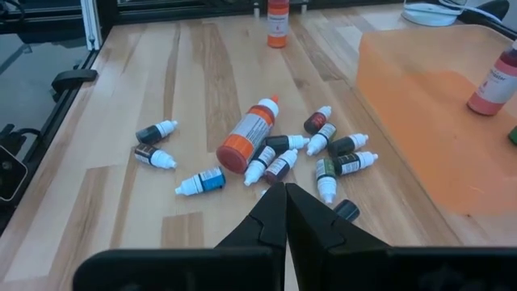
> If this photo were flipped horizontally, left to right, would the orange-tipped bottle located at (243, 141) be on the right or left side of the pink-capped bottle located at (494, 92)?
right
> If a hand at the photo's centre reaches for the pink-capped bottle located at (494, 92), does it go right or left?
right
